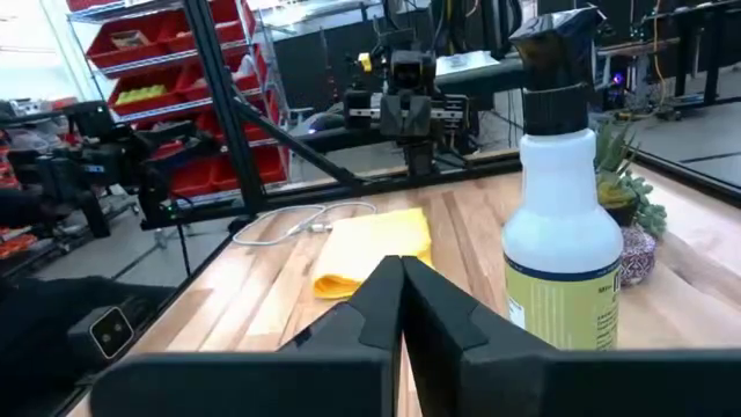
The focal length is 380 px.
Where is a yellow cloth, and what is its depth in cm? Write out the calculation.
Location: (372, 236)
Edge pixels: (316, 263), (430, 243)
Span in the image = √((430 − 316)² + (263 − 243)²) = 116 px
True span ≈ 15.0 cm
Depth = focal length × true span ÷ span in the image = 380 × 15.0 ÷ 116 = 49.1 cm
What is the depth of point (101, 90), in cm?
278.3
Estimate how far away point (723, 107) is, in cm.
383.2
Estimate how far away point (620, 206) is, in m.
0.40
